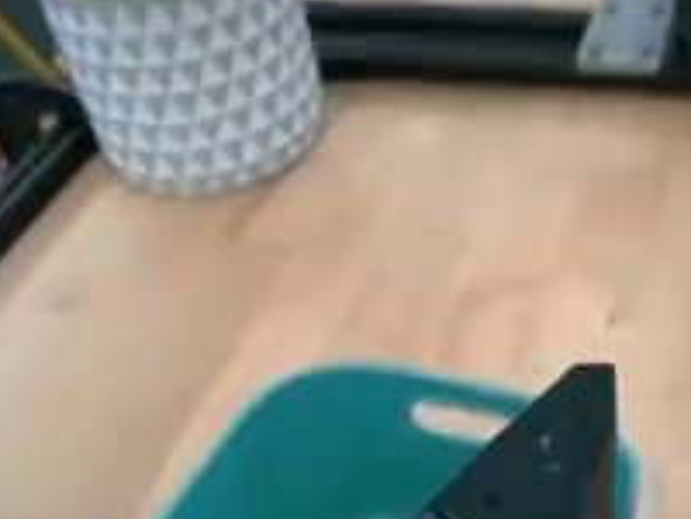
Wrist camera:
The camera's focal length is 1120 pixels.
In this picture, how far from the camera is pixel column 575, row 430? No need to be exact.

9cm

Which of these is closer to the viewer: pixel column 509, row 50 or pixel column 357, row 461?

Pixel column 357, row 461

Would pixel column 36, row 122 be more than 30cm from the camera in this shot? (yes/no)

Yes

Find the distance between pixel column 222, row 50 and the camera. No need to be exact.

62cm

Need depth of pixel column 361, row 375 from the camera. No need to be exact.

43cm

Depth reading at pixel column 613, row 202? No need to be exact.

60cm

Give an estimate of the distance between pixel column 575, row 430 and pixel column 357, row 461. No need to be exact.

37cm

